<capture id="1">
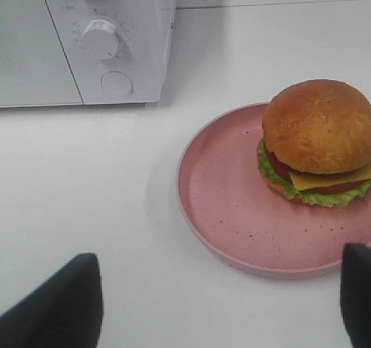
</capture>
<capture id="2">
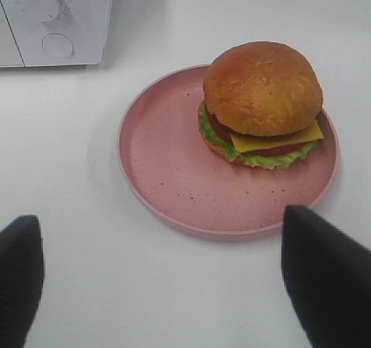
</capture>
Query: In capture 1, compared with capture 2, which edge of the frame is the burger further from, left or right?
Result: left
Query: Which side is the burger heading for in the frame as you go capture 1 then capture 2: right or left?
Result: left
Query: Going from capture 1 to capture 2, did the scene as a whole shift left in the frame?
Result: yes
